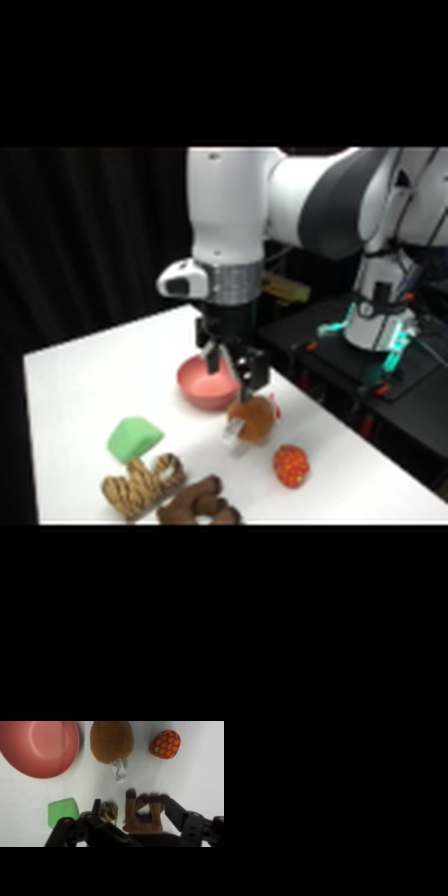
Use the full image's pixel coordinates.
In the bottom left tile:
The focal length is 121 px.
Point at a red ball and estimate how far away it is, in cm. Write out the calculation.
Location: (165, 744)
Opposite edges: (154, 738), (177, 750)
Size in pixels = sqrt((177 - 154)**2 + (750 - 738)**2) = 26 px
Real size ~ 5.7 cm
Depth = focal length * real size / size in pixels = 121 * 5.7 / 26 = 26.5 cm
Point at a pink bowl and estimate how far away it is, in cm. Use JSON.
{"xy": [40, 747], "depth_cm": 31.2}
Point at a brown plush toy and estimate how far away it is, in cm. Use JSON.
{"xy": [143, 827], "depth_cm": 34.2}
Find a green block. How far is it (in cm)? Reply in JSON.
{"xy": [62, 812], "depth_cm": 34.6}
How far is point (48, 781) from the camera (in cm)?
34.5
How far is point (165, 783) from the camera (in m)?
0.345
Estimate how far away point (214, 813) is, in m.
0.375
